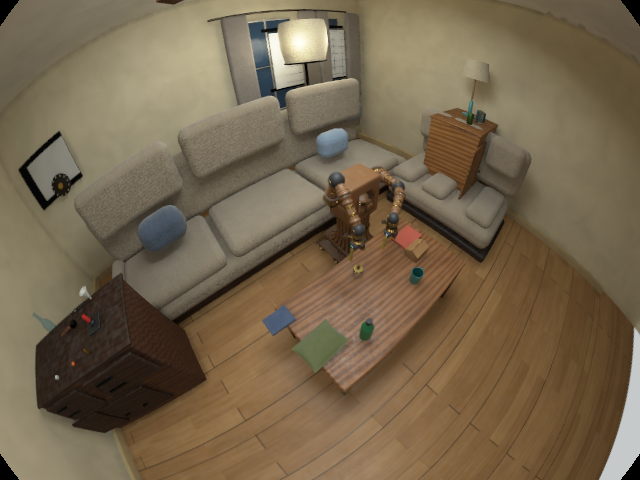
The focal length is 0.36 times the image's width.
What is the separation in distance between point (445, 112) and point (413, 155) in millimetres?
1291

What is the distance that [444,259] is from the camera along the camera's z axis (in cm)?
159.1

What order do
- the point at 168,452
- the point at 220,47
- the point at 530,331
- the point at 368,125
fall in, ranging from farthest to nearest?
the point at 368,125, the point at 220,47, the point at 530,331, the point at 168,452

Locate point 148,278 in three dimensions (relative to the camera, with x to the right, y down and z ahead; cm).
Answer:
(-147.6, 33.1, 159.9)

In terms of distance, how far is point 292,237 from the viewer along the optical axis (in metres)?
2.066

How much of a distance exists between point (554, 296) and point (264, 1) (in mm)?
4845

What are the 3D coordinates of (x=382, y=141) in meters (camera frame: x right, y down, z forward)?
(1.108, -1.746, 3.759)

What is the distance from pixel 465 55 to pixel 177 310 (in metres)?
4.148

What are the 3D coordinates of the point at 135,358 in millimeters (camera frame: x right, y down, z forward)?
(-1002, 644, 860)

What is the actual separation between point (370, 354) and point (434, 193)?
1711mm

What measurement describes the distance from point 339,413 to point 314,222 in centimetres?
163.0

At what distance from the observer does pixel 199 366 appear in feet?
5.064

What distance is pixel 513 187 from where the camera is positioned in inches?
72.10

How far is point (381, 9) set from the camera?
213.3 cm

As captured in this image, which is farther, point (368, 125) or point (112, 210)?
point (368, 125)

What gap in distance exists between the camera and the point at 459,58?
190.8 centimetres

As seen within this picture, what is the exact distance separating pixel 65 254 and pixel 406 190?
4.402 metres

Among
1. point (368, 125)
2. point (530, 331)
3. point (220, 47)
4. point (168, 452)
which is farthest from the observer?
point (368, 125)

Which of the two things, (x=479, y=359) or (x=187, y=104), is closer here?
(x=479, y=359)

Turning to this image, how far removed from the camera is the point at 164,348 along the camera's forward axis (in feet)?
3.894

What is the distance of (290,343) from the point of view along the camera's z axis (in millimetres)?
1714

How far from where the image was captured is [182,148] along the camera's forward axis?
62.43 inches

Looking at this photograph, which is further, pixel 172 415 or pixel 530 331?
pixel 530 331
